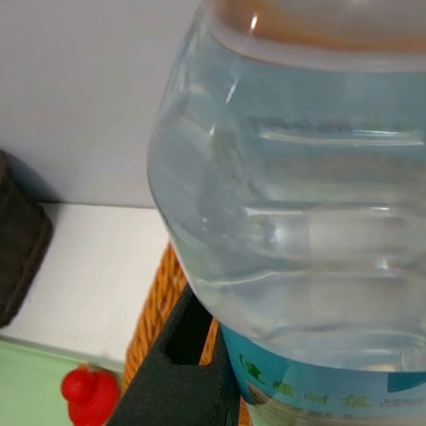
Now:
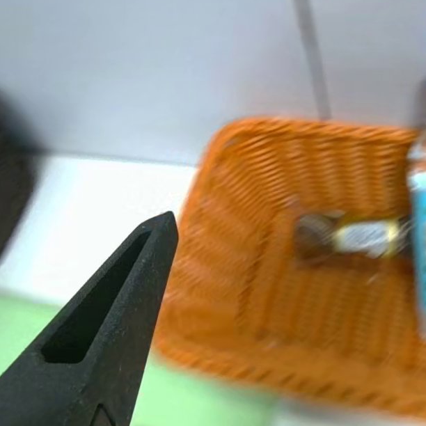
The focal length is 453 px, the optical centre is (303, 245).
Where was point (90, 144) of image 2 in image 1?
[98, 192]
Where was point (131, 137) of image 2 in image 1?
[132, 184]
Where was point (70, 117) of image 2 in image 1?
[75, 169]
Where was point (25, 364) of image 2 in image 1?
on the gripper
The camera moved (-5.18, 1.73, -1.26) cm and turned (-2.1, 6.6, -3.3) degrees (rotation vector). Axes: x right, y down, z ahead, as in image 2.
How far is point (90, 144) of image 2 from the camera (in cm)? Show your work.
In image 1: (98, 192)
Lens distortion: small
Without the rotation = (98, 192) rotated by (2.1, -6.6, 3.3) degrees = (34, 157)
Parallax in x = 34 - 90 = -56 px
Pixels from centre = 34 - 303 = -269 px
Depth = (focal length * move right - pixels from centre * move ahead) / parallax = (453 * (-5.18) - (-269) * (-1.26)) / (-56) = (-2346.54 - 338.94) / (-56) = -2685.48 / (-56) = 48.0 cm
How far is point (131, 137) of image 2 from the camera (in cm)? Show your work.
In image 1: (132, 184)
Lens distortion: small
Without the rotation = (132, 184) rotated by (2.1, -6.6, 3.3) degrees = (73, 151)
Parallax in x = 73 - 131 = -58 px
Pixels from centre = 73 - 303 = -230 px
Depth = (focal length * move right - pixels from centre * move ahead) / parallax = (453 * (-5.18) - (-230) * (-1.26)) / (-58) = (-2346.54 - 289.8) / (-58) = -2636.34 / (-58) = 45.5 cm
